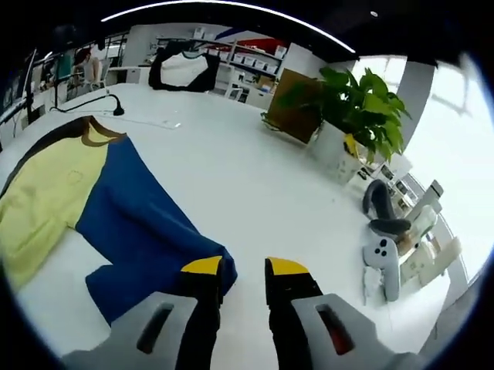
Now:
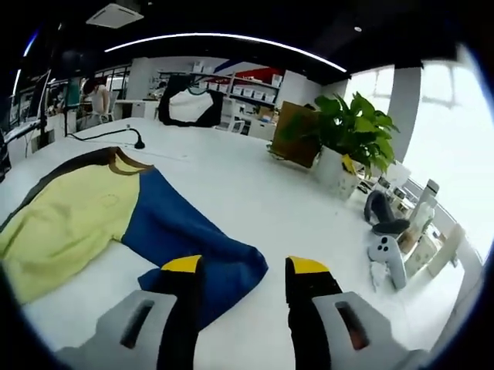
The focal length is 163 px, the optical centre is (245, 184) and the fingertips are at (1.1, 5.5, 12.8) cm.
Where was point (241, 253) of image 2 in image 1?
[208, 251]
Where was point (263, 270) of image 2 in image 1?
[233, 275]
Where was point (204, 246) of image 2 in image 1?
[165, 239]
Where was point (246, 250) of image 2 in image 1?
[213, 249]
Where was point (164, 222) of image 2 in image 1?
[122, 204]
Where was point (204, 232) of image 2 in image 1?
[168, 221]
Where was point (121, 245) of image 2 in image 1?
[76, 234]
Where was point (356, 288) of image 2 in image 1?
[340, 291]
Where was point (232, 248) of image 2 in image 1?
[198, 245]
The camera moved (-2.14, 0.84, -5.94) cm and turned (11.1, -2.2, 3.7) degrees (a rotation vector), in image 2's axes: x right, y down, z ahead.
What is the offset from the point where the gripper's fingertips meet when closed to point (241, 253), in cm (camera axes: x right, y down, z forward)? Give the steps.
Same point in image 1: (208, 251)
Lens distortion: small
With the camera's turn undone = (208, 251) rotated by (-11.1, 2.2, -3.7) degrees = (217, 293)
Shift in y = 293 − 253 = 40 px
Pixels from centre = 293 − 184 = 109 px
Depth = (focal length × move down − pixels from centre × move ahead) ÷ shift = (163 × 0.84 − 109 × (-5.94)) ÷ 40 = (136.92 − (-647.46)) ÷ 40 = 784.38 ÷ 40 = 19.6 cm
Right of the camera ≈ -0.5 cm
Down from the camera ≈ 8.9 cm
From the fingertips = (right, down, depth) − fingertips = (-0.5, 8.9, 19.6) − (1.1, 5.5, 12.8) = (-1.6, 3.4, 6.8) cm
If I closed now, would that point be between the fingertips? no
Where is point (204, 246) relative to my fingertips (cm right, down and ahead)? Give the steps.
Same point in image 1: (165, 239)
Lens distortion: too large to triangulate
Estimated depth ≈ 19.3 cm
Right of the camera ≈ -5.3 cm
Down from the camera ≈ 7.9 cm
From the fingertips = (right, down, depth) − fingertips = (-5.3, 7.9, 19.3) − (1.1, 5.5, 12.8) = (-6.4, 2.4, 6.5) cm
If I closed now, would that point be between the fingertips? no
